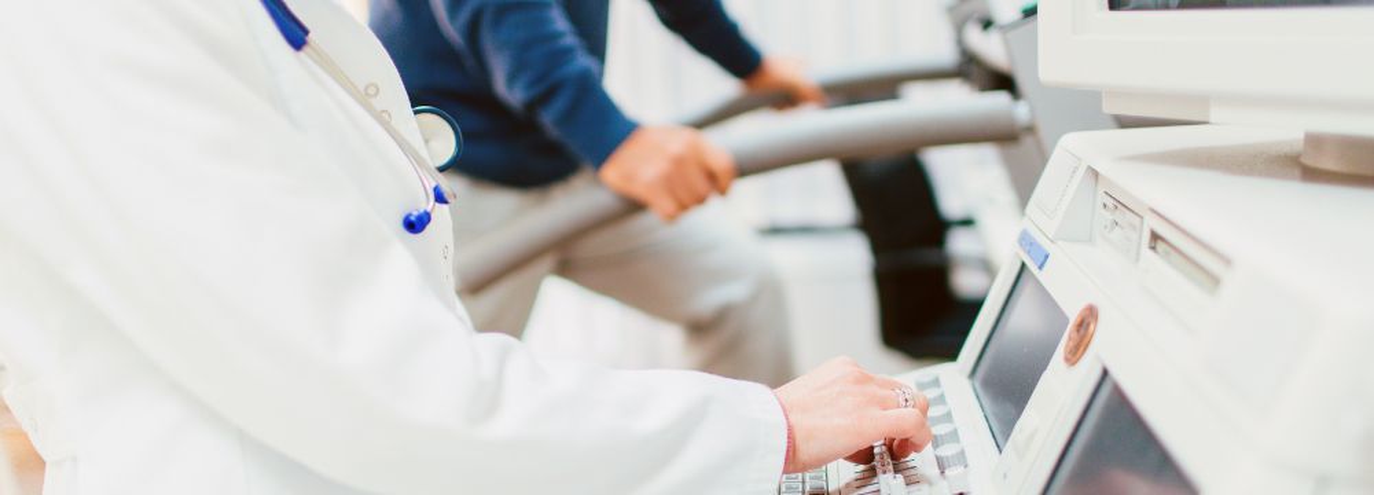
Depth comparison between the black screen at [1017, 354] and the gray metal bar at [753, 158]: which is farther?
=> the gray metal bar
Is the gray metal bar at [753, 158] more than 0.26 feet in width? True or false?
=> false
